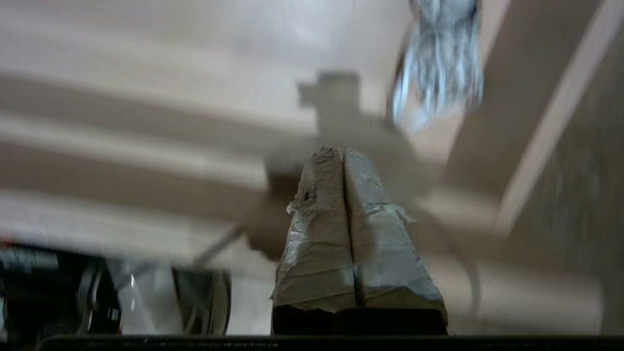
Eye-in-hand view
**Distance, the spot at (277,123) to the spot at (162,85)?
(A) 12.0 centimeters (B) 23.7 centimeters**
A

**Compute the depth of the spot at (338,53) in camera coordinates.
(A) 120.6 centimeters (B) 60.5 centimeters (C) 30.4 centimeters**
C

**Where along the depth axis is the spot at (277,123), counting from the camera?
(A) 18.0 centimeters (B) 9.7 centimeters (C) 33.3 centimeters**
C

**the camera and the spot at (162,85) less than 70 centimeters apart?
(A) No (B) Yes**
B

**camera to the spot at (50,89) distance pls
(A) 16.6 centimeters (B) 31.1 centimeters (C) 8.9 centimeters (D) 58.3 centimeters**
B

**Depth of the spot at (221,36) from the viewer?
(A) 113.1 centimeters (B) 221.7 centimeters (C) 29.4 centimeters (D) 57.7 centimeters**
C

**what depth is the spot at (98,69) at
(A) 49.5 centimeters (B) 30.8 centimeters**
B

